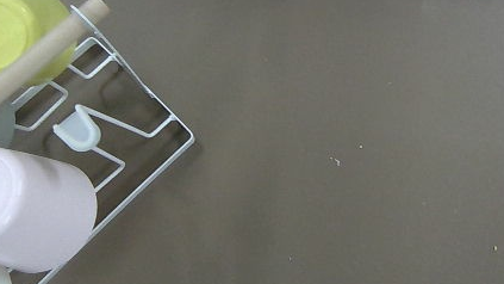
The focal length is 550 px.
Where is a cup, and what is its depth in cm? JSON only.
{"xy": [20, 210], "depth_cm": 31.5}
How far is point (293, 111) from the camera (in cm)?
50.5
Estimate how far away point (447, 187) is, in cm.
50.2
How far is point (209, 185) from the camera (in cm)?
47.9
